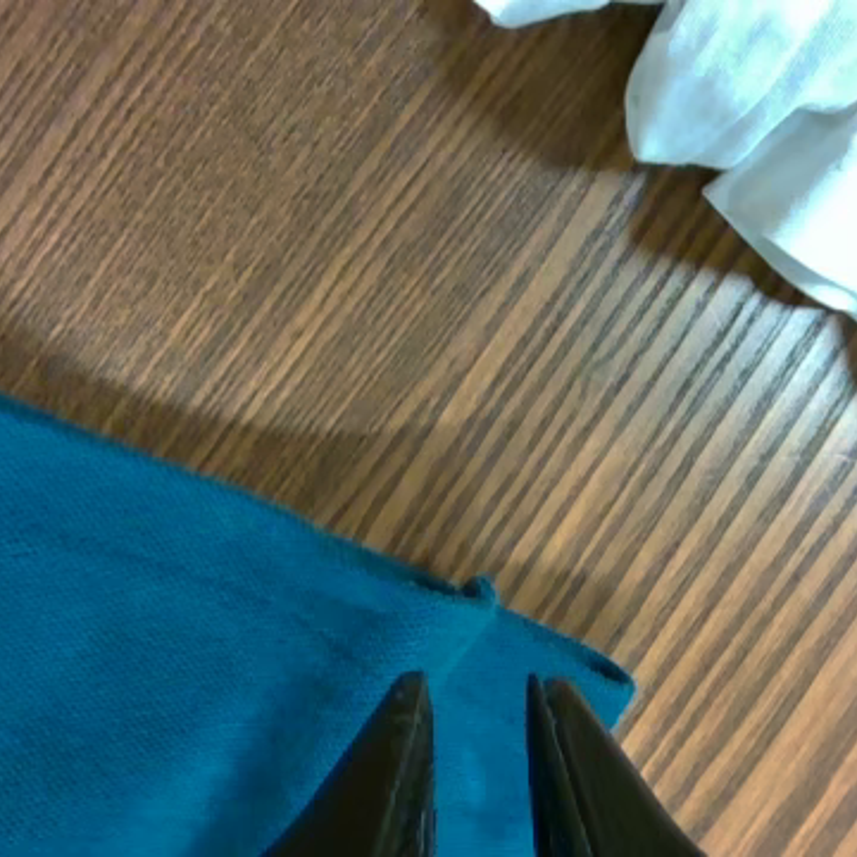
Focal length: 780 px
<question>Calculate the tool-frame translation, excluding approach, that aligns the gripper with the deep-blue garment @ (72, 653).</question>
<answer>7.8 cm left, 2.6 cm down</answer>
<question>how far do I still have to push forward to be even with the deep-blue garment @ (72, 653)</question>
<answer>roughly 3.9 cm</answer>
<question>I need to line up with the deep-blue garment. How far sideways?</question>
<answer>7.8 cm left</answer>
